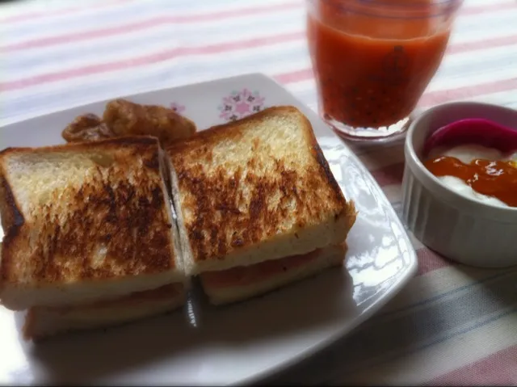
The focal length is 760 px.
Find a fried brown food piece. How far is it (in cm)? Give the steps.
Location: (147, 121)
Edge pixels: (104, 113), (195, 130)
Span in pixels = √((195 - 104)² + (130 - 113)²) = 93 px
Actual span ≈ 6.3 cm
Distance from the camera = focal length × actual span / span in pixels = 760 × 6.3 / 93 = 51.5 cm
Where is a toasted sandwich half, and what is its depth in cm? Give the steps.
Location: (257, 205)
Edge pixels: (249, 116), (265, 291)
Span in pixels = √((265 - 249)² + (291 - 116)²) = 176 px
Actual span ≈ 10.7 cm
Distance from the camera = focal length × actual span / span in pixels = 760 × 10.7 / 176 = 46.2 cm
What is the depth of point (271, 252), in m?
0.445
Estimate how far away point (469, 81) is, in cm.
63.9
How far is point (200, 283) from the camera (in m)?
0.452
